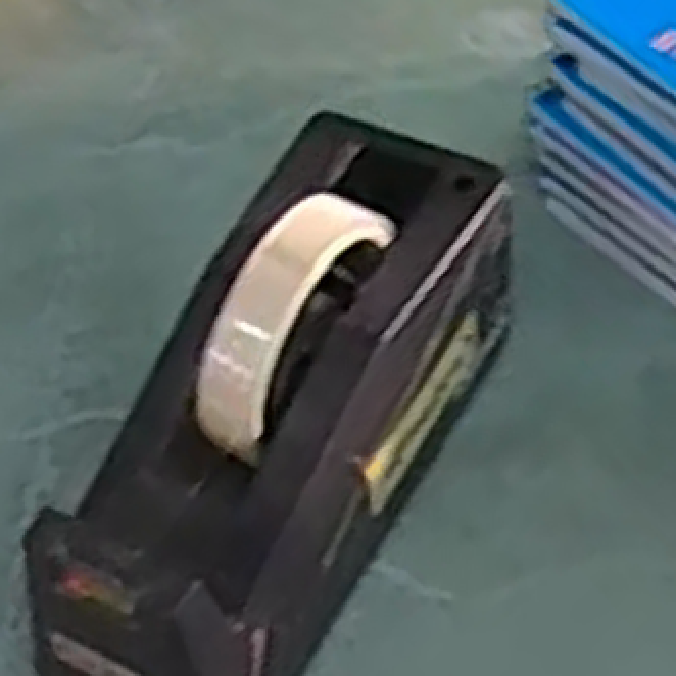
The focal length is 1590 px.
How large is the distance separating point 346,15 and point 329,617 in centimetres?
33.3

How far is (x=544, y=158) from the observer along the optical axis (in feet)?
2.072

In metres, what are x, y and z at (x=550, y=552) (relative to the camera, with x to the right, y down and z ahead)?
(0.071, 0.072, 0.546)

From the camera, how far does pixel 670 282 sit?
0.604 m

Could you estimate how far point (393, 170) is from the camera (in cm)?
56.3

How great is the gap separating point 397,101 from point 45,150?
157mm

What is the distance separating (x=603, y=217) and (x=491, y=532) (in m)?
0.140

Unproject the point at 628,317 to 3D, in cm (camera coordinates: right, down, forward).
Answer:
(10.9, -0.8, 61.0)

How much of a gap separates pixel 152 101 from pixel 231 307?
0.852 feet

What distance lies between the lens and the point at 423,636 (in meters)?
0.528

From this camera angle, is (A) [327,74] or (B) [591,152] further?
(A) [327,74]

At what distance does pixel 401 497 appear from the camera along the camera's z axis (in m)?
0.559

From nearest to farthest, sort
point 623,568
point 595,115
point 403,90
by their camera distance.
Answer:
point 623,568, point 595,115, point 403,90

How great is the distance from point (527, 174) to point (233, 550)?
10.00 inches

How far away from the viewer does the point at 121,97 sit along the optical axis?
71.9 centimetres

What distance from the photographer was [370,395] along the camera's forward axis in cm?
49.9

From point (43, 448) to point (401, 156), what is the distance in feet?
0.570

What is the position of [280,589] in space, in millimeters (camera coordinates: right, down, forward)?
(-18, 76, 486)

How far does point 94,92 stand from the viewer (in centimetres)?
72.2

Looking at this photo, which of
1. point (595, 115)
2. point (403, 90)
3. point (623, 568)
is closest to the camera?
point (623, 568)

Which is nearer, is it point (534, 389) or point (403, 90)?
point (534, 389)

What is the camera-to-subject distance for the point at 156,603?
1.482 feet
